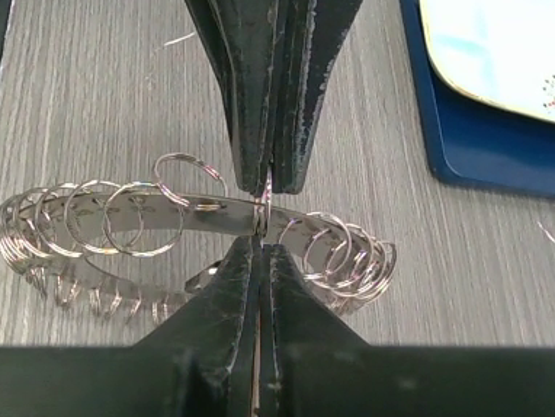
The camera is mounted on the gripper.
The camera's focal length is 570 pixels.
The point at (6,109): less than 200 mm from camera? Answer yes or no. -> no
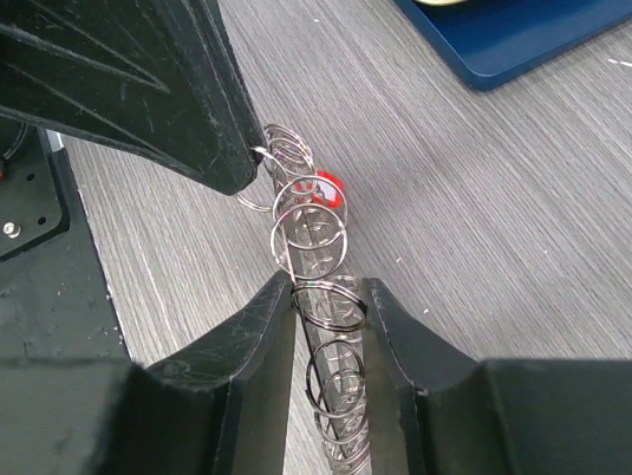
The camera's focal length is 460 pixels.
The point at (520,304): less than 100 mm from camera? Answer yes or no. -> no
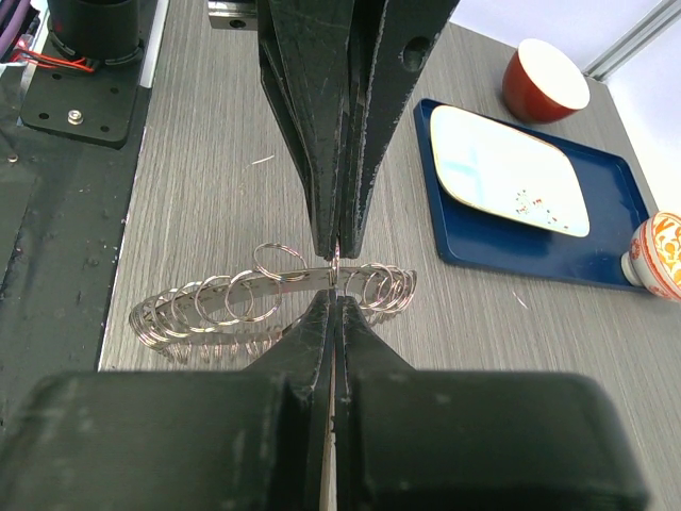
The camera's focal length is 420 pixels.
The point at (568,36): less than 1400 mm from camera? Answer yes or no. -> yes
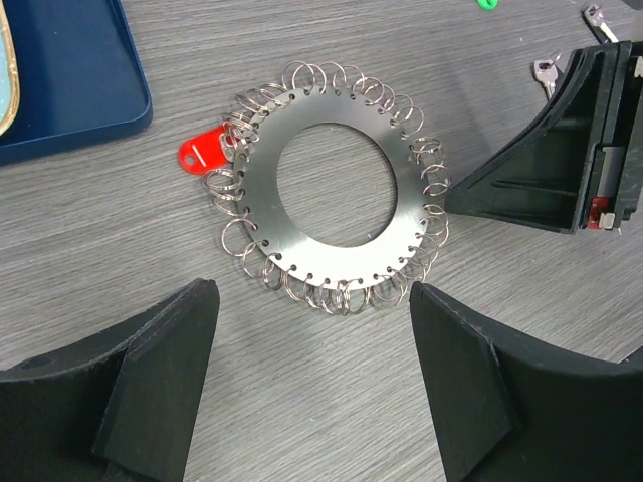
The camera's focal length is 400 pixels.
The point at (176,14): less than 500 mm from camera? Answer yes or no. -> yes
